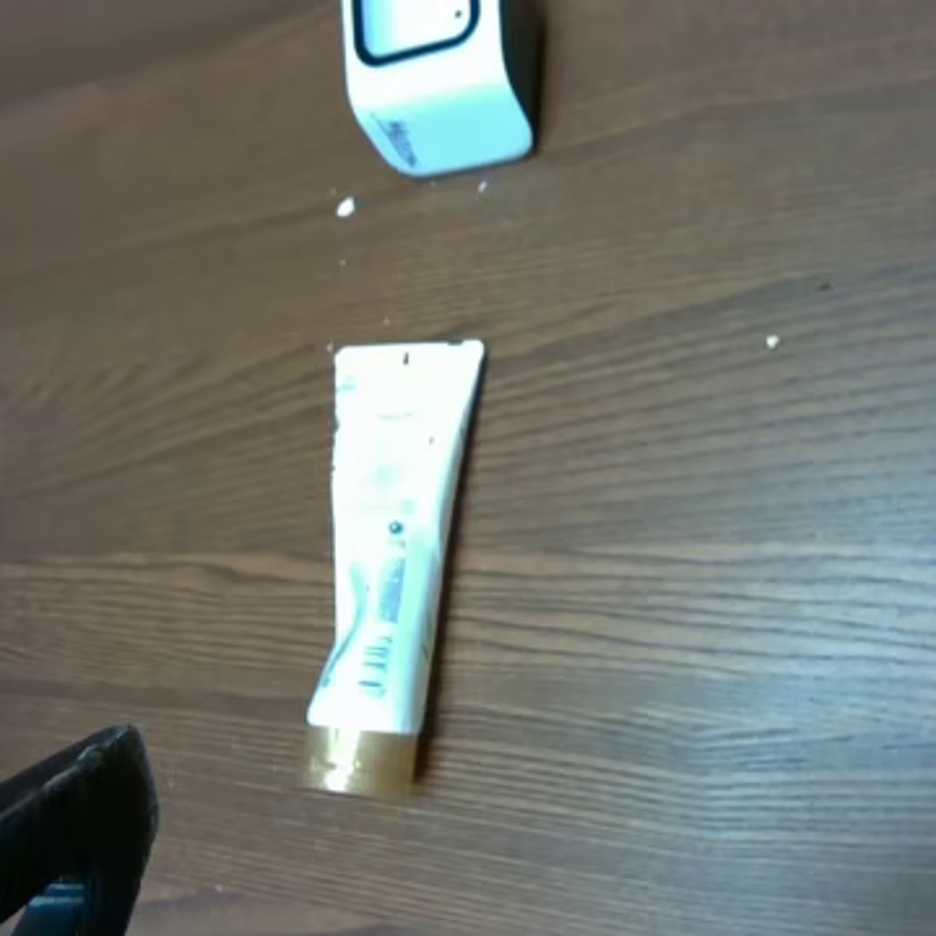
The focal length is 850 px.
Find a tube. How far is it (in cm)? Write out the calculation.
Pixel: (404, 386)
Edges: (374, 796), (410, 343)
Apparent span = √((410 - 374)² + (796 - 343)²) = 454 px
True span ≈ 21.7 cm
Distance from the camera = focal length · true span / apparent span = 850 · 21.7 / 454 = 40.6 cm
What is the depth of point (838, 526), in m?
0.337
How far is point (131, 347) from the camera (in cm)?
53.4
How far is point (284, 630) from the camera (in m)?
0.426
